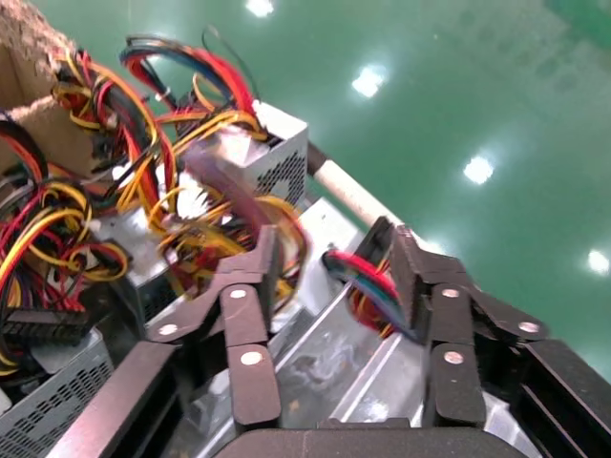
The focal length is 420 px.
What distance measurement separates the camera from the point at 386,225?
33.5cm

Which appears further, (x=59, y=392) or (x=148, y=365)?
(x=59, y=392)

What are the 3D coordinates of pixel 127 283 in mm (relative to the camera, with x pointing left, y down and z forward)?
(113, 35, 263)

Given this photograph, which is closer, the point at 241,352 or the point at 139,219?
the point at 241,352

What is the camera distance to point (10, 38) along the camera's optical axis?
0.306m

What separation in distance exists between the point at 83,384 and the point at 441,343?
244 mm

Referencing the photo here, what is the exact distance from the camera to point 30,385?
0.723 feet

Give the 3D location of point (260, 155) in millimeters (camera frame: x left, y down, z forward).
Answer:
(36, -59, 333)

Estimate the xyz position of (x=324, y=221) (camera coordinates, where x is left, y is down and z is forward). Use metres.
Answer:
(-0.015, -0.006, 0.339)

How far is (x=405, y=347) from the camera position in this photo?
1.015ft

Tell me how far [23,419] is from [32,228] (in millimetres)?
113

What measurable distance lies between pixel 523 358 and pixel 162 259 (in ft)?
0.737

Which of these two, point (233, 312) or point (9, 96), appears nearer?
point (233, 312)

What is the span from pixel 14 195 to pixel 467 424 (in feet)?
0.703

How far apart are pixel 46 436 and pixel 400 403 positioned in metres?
0.230

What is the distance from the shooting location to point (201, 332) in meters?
0.105

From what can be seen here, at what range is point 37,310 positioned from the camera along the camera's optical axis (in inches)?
8.63

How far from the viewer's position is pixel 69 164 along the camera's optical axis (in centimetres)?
28.9

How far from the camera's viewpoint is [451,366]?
0.284 ft

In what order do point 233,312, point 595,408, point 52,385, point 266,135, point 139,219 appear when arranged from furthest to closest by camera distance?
point 266,135 > point 139,219 > point 52,385 > point 233,312 > point 595,408

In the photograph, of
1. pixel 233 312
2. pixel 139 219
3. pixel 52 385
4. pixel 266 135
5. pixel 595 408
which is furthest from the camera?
pixel 266 135

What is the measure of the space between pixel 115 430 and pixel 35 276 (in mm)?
197

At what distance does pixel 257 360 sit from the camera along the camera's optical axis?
91mm
